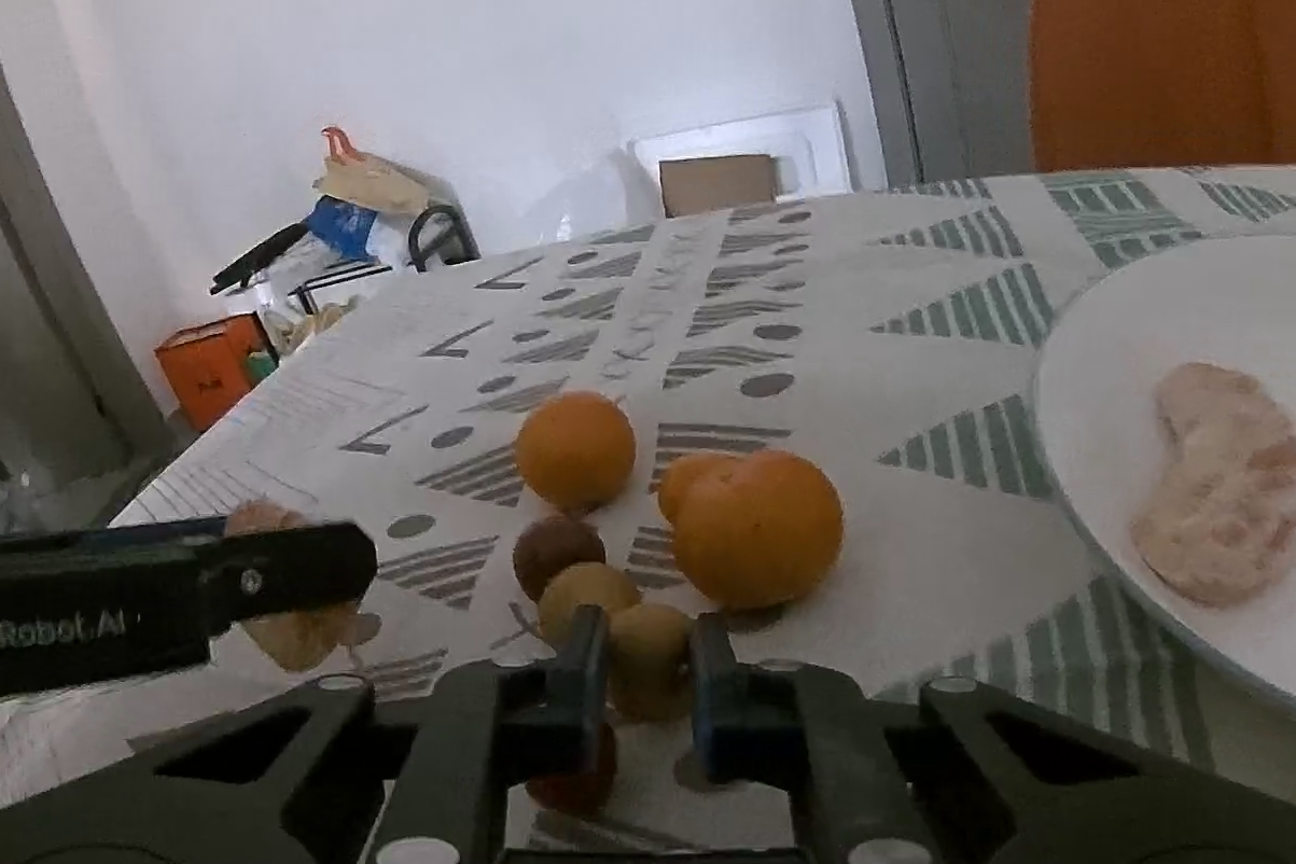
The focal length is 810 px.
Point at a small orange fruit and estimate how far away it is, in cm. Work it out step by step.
Position in the image: (575, 449)
Edges: (536, 409), (619, 492)
Apparent size = sqrt((619 - 536)^2 + (492 - 409)^2) = 117 px
Real size ≈ 3.7 cm
Distance = focal length * real size / apparent size = 810 * 3.7 / 117 = 25.6 cm
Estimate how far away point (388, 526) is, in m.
0.274
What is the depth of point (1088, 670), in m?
0.150
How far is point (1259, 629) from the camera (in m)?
0.135
